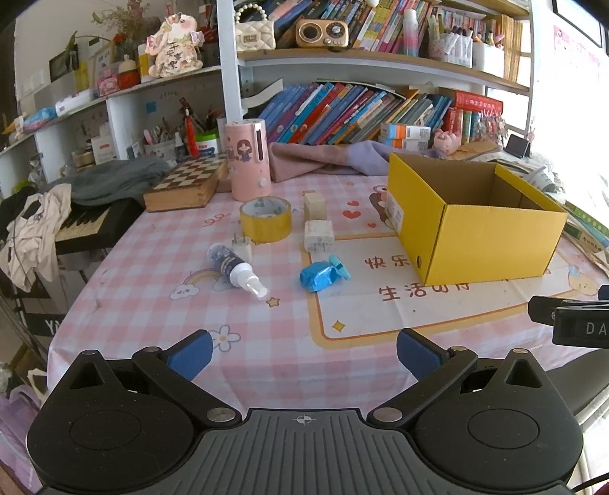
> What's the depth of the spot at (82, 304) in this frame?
337 mm
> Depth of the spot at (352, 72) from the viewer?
819 mm
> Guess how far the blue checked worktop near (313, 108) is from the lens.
No blue checked worktop in view, so I can't say.
